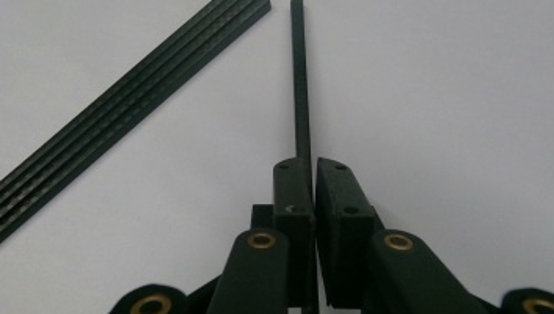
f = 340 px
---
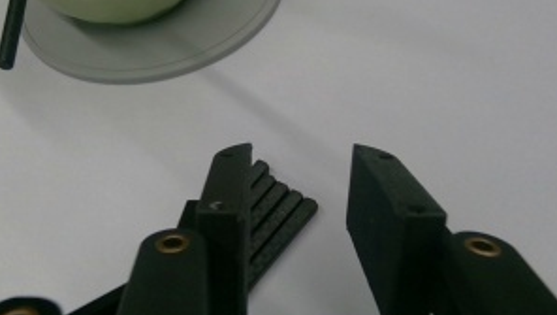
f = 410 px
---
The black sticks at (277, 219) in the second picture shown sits 16 cm from the camera.
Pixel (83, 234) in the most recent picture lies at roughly 17 cm from the camera.
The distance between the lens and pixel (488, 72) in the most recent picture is 20 cm.
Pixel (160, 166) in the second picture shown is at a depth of 18 cm.
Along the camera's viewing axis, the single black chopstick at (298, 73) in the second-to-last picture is 15 cm out.
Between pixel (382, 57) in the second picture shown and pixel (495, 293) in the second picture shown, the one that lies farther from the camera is pixel (382, 57) in the second picture shown.
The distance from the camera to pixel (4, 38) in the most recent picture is 12 cm.
